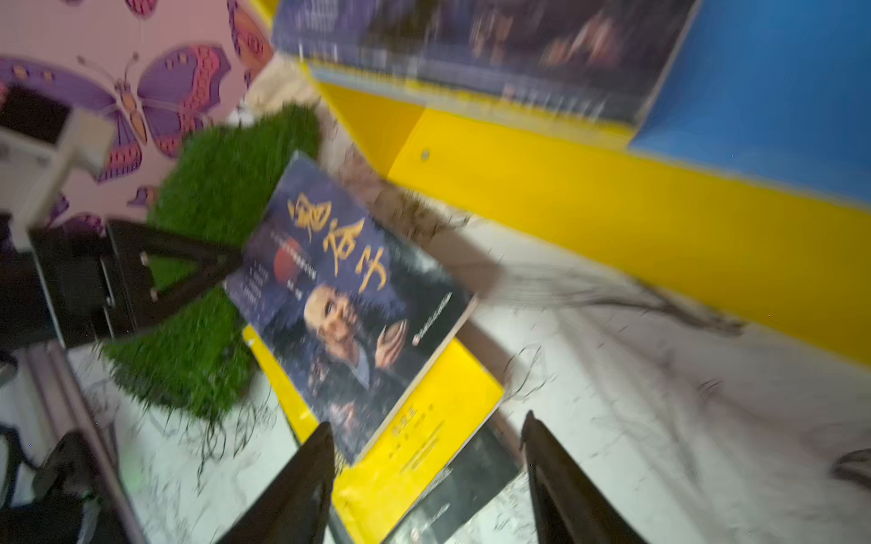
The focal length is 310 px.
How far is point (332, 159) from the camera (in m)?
0.381
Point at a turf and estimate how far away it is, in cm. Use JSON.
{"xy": [186, 367], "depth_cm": 31.8}
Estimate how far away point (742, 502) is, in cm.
18.1
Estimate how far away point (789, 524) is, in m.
0.173
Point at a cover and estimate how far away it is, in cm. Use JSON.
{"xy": [355, 308], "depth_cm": 24.8}
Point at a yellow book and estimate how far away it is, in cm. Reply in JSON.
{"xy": [455, 399], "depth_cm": 21.6}
